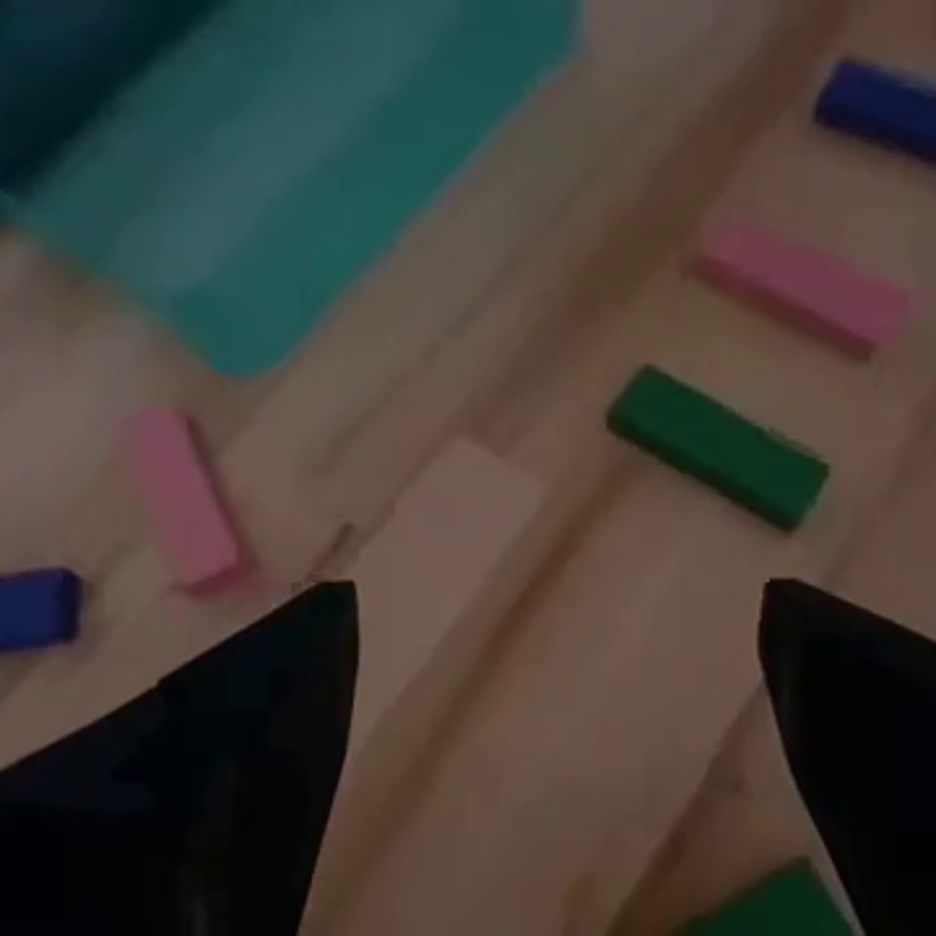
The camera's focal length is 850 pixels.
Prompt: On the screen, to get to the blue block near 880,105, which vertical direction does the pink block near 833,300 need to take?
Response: Up.

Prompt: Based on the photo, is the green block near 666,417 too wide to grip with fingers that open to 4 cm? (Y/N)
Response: N.

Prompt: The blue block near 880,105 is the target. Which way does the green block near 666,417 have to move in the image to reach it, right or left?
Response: Right.

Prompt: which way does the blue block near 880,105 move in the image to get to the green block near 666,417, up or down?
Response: Down.

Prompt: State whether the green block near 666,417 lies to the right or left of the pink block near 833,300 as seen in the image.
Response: Left.

